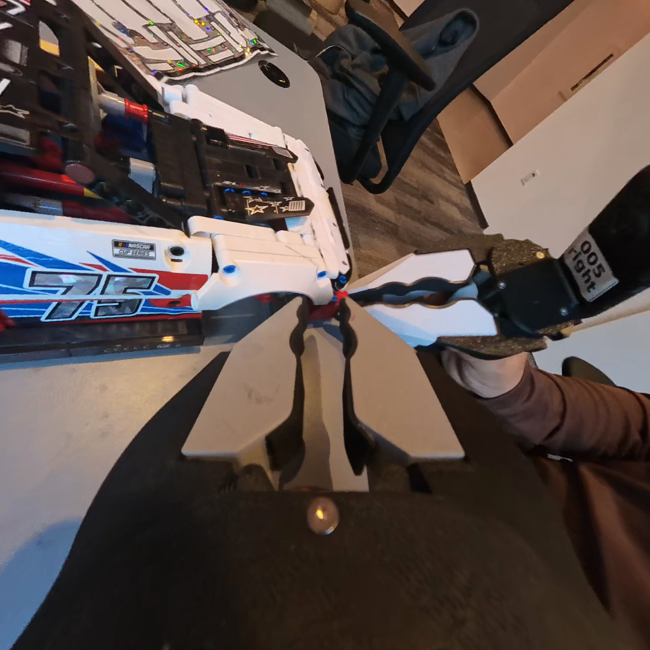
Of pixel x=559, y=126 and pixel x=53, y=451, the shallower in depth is pixel x=53, y=451.
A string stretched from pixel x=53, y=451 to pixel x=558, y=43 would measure 706 centimeters.
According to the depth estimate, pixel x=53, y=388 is 11 centimeters from the camera.
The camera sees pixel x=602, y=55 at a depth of 371 centimeters.
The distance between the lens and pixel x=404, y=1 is 397 centimeters.
